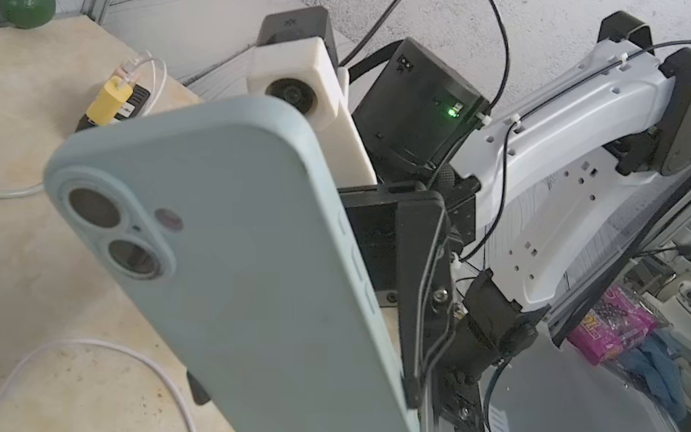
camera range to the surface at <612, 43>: 39.3 cm
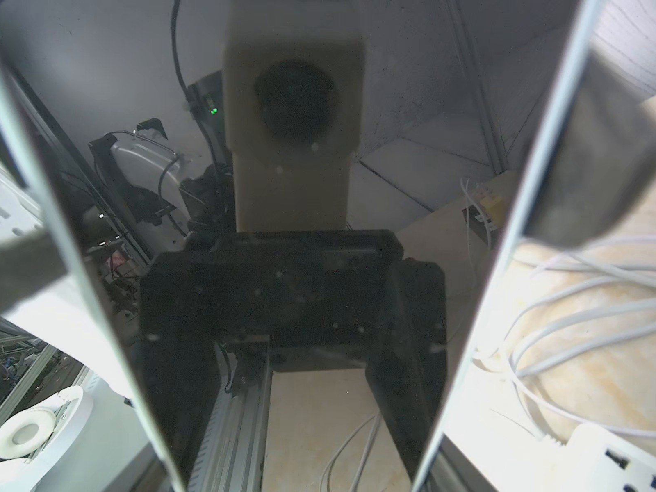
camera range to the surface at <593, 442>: 19.4 cm
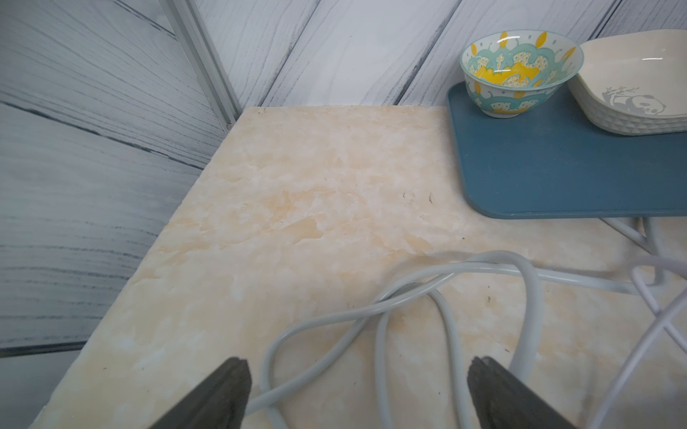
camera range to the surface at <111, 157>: 25.2 cm
